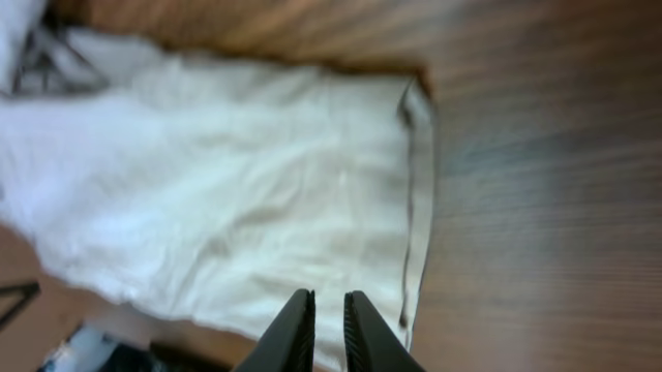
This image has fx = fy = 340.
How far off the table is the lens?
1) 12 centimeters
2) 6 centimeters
1)
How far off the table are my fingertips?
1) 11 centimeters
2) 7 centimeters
2)
